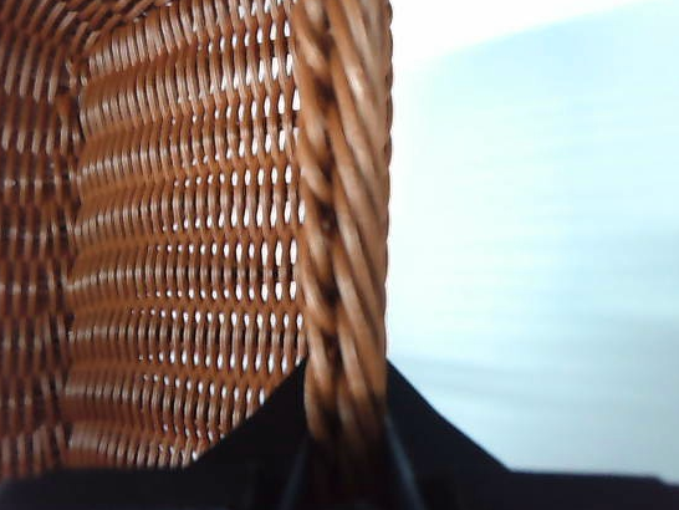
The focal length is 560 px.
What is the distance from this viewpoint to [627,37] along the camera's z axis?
0.961ft

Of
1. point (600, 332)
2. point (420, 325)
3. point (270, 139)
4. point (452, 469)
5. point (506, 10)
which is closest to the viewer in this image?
point (452, 469)

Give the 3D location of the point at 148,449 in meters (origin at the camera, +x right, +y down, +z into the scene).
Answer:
(-0.068, 0.069, 0.200)

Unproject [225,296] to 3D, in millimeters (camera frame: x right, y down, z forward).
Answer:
(-38, 14, 186)

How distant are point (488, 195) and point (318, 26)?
229 mm

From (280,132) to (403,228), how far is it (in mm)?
163

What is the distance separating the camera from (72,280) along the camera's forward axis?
0.771 ft

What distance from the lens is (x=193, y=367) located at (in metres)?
0.192

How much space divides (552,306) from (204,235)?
0.167 metres

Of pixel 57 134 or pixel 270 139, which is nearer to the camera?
pixel 270 139

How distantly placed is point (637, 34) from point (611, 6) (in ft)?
0.085

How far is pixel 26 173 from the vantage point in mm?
229

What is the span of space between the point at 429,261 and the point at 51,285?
186 mm

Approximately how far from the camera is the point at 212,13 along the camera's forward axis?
0.193 metres

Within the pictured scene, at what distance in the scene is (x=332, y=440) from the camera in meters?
0.093

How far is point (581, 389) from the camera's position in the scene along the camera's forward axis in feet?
0.810

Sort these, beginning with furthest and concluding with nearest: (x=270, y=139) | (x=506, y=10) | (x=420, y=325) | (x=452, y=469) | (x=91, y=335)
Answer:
1. (x=506, y=10)
2. (x=420, y=325)
3. (x=91, y=335)
4. (x=270, y=139)
5. (x=452, y=469)

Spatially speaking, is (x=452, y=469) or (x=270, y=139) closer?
(x=452, y=469)

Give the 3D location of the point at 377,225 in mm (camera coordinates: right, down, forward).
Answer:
(6, -5, 93)

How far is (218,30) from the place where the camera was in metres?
0.192

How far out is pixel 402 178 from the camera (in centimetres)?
34.1

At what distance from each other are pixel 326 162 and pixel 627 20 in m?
0.277

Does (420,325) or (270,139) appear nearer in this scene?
(270,139)
